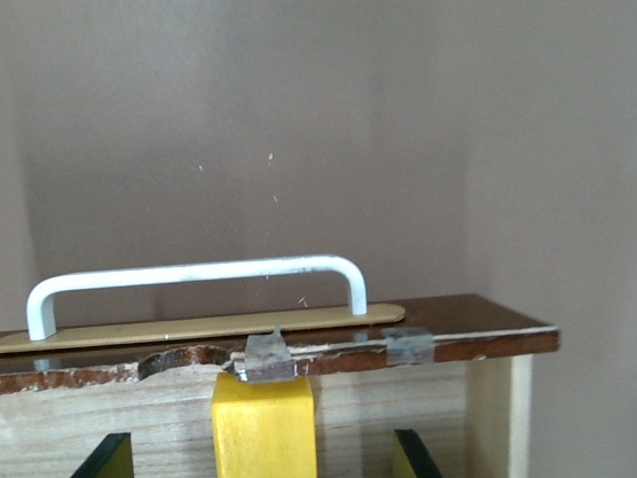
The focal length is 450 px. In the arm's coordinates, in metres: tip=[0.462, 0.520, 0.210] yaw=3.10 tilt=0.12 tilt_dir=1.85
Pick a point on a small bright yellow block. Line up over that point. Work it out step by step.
Small bright yellow block: pixel (262, 421)
Going straight down, the gripper lands at: (265, 384)
Error right in the picture ~ -0.001 m
Error up in the picture ~ -0.015 m
Picture right, in the arm's axes = (cos(yaw), sin(yaw)) = (cos(3.10), sin(3.10)) = (-0.999, 0.042)
Picture up, in the arm's axes = (-sin(yaw), cos(yaw)) = (-0.042, -0.999)
Move = error right * picture right + error up * picture up = -0.001 * (-0.999, 0.042) + (-0.015) * (-0.042, -0.999) = (0.002, 0.015) m
Goal = tip + move = (0.462, 0.520) + (0.002, 0.015) = (0.464, 0.535) m
Length of the move = sqrt(0.002**2 + 0.015**2) = 0.015 m
Already lined up (within 0.02 m)? 0.015 < 0.02, so yes
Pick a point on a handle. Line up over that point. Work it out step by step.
Handle: pixel (41, 320)
Going straight down, the gripper lands at: (265, 384)
Error right in the picture ~ -0.107 m
Error up in the picture ~ 0.029 m
Picture right, in the arm's axes = (cos(yaw), sin(yaw)) = (cos(3.10), sin(3.10)) = (-0.999, 0.042)
Picture up, in the arm's axes = (-sin(yaw), cos(yaw)) = (-0.042, -0.999)
Move = error right * picture right + error up * picture up = -0.107 * (-0.999, 0.042) + 0.029 * (-0.042, -0.999) = (0.106, -0.033) m
Goal = tip + move = (0.462, 0.520) + (0.106, -0.033) = (0.568, 0.487) m
Length of the move = sqrt(0.106**2 + (-0.033)**2) = 0.111 m
Already lined up (within 0.02 m)? 0.111 >= 0.02, so no
